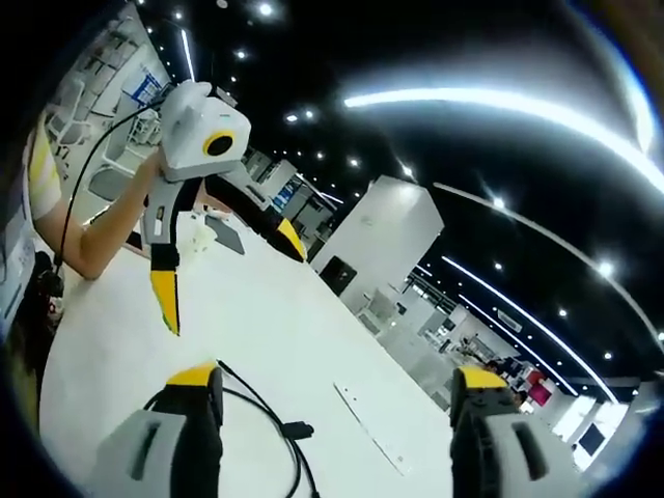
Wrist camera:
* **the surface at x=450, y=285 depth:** 5.731 meters.
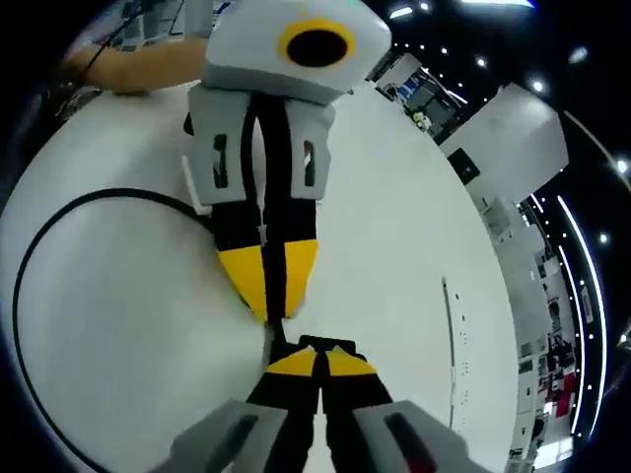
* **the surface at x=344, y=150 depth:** 0.281 meters.
